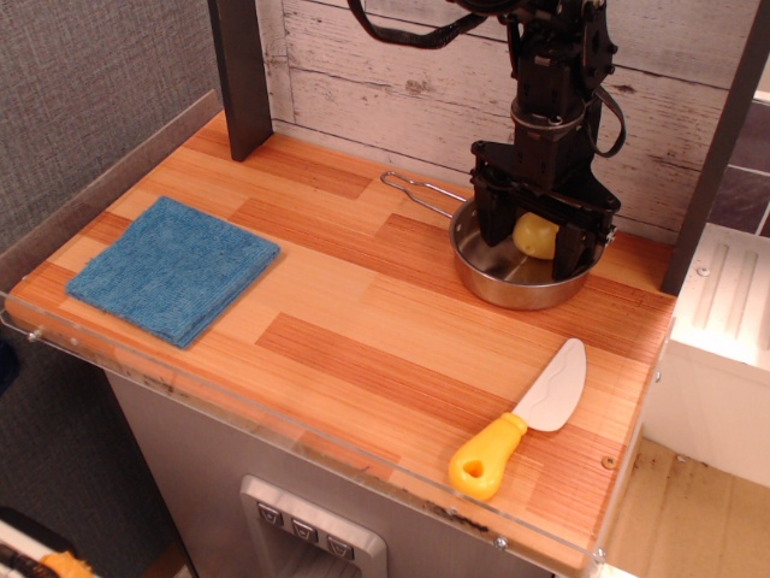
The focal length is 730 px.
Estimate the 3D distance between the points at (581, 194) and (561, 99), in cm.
6.1
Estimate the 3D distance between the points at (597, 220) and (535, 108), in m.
0.08
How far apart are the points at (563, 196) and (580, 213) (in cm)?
1.5
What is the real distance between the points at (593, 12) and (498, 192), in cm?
13.7
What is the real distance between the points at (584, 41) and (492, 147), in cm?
11.1
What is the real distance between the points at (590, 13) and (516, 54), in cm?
5.4
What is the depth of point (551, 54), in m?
0.37
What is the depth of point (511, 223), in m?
0.49
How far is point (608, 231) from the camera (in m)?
0.42
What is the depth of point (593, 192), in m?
0.42
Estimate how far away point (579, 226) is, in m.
0.42
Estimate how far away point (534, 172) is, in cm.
42.2
